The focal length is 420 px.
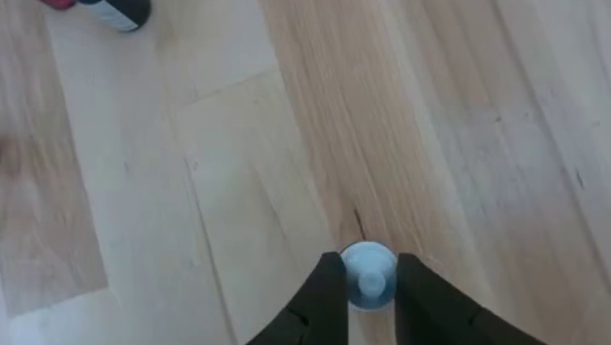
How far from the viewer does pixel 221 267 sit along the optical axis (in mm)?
151

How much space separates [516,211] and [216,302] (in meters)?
0.107

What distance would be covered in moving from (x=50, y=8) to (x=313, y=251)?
14.9 cm

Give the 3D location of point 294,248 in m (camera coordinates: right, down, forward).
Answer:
(-0.004, 0.027, 0.146)

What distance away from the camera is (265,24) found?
0.522ft

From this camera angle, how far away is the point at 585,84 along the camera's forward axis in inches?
5.15

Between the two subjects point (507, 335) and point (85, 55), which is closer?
point (507, 335)

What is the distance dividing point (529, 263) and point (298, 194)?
0.078 meters

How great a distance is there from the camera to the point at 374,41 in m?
0.149

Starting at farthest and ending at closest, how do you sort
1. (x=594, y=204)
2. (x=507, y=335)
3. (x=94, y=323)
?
(x=94, y=323) > (x=594, y=204) > (x=507, y=335)

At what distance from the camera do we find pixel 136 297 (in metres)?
0.158

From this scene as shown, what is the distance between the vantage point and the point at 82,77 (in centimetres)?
17.5

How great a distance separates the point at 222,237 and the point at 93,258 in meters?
0.053

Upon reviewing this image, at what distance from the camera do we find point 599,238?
0.124m

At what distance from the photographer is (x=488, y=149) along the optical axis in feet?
0.443

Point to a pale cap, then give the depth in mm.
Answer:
(367, 277), 102 mm

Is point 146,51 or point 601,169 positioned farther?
point 146,51

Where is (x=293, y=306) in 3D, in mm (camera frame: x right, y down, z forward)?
(-2, 24, 75)
